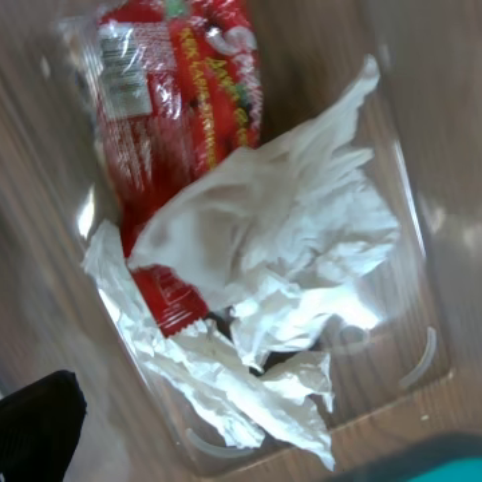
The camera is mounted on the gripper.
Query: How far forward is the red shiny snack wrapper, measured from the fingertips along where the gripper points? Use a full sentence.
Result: The along-axis distance from the fingertips to the red shiny snack wrapper works out to 0.104 metres.
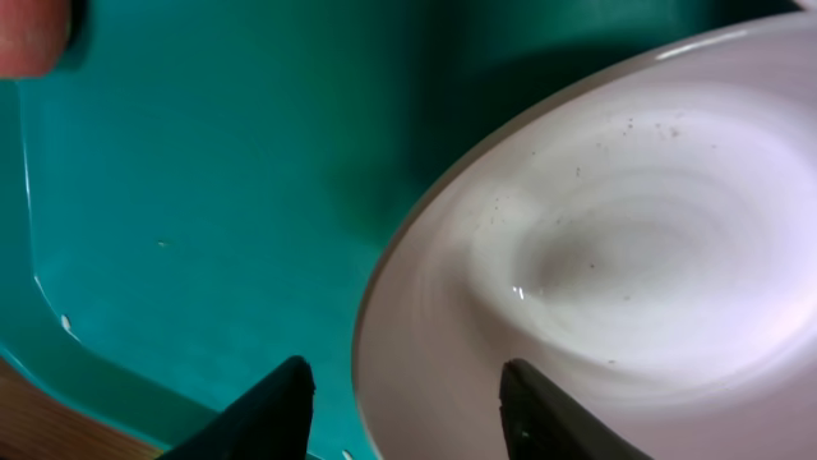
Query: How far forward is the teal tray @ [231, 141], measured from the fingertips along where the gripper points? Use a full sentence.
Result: The along-axis distance from the fingertips to the teal tray works out to 0.041 metres.
